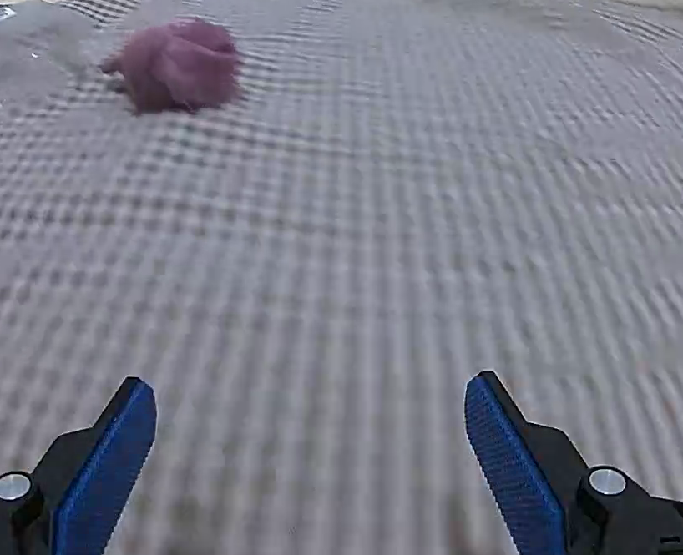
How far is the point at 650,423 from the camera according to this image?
0.17 m

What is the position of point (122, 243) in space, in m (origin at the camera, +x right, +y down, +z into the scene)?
(-0.103, -0.015, 0.227)

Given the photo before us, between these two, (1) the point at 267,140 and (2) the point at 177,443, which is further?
(1) the point at 267,140

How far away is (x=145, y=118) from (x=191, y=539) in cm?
26.0

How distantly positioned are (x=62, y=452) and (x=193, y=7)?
510mm

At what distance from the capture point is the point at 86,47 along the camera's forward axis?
398 mm

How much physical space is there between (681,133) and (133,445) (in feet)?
1.31

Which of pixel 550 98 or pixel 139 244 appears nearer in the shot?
pixel 139 244

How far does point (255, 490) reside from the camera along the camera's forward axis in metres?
0.15

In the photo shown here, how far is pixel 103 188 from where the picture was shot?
254 millimetres

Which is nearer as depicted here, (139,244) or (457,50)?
(139,244)

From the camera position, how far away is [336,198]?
10.00 inches

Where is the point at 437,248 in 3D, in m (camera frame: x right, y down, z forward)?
(0.044, -0.013, 0.233)

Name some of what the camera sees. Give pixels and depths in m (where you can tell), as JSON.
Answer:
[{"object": "crumpled purple wad", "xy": [182, 64], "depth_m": 0.275}, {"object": "clear plastic bag", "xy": [23, 51]}, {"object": "checked bed cover", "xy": [399, 236], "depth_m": 0.237}]

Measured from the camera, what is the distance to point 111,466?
0.09m

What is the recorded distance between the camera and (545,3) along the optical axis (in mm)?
478

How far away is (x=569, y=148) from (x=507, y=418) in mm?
252

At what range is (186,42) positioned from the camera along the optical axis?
27.0 cm
